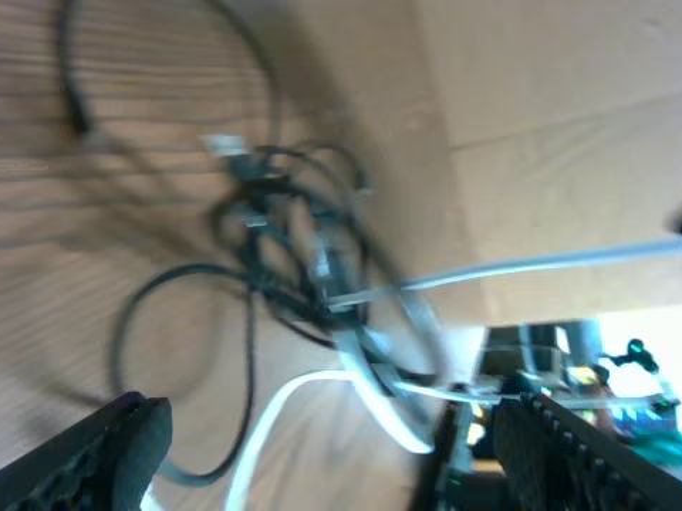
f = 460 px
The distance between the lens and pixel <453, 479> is 53.6 cm.
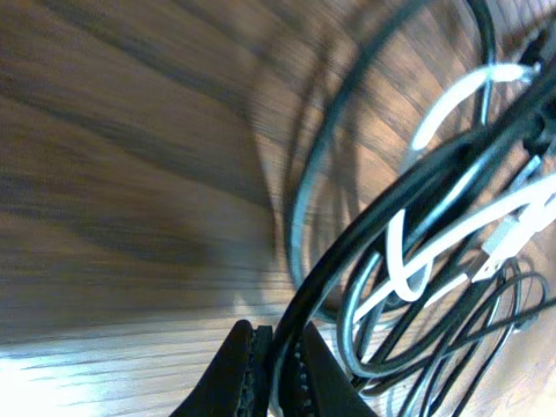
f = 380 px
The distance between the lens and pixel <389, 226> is 10.4 cm.
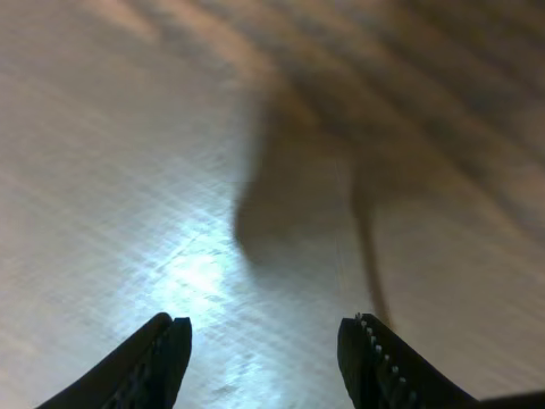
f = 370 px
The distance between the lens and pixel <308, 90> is 12.0 cm.
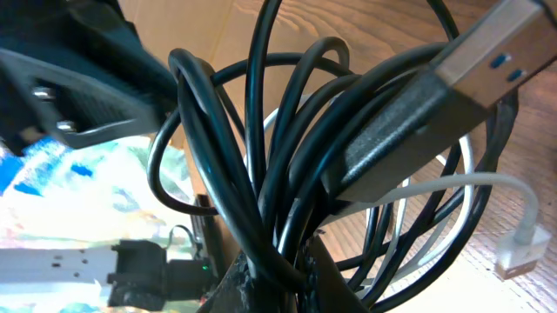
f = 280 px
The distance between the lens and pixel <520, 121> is 16.7 cm.
